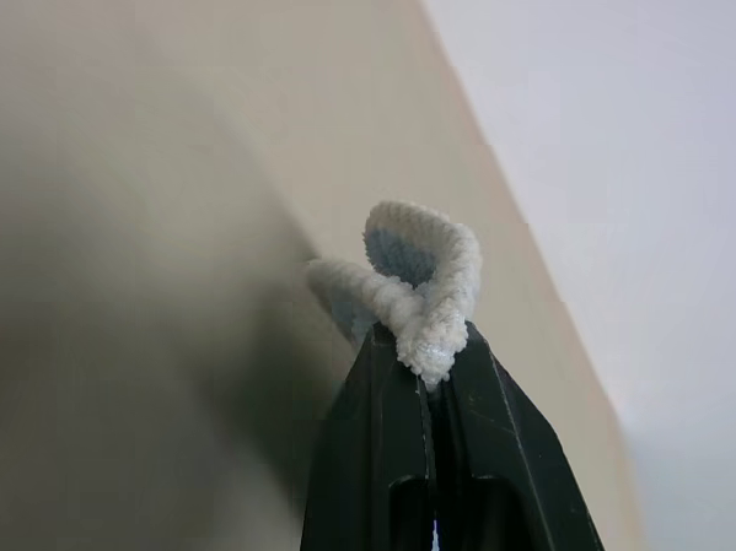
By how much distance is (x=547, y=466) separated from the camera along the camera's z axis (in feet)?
0.198

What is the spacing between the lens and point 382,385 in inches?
2.60

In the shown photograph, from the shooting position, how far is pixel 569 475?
0.196 feet

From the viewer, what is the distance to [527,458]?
0.061m

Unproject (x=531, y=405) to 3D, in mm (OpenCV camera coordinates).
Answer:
(22, 18, 66)

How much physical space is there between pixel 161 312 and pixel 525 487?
8.0 centimetres

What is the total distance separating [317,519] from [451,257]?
0.048m

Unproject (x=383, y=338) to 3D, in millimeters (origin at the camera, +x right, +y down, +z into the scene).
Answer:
(2, 10, 74)

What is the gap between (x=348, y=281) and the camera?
101 millimetres

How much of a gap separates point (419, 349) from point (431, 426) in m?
0.011

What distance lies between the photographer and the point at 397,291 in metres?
0.084

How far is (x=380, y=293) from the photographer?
85 mm

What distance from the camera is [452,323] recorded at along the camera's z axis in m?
0.072

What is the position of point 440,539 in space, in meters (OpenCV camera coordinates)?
(0.010, 0.036, 0.065)

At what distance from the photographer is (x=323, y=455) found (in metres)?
0.061
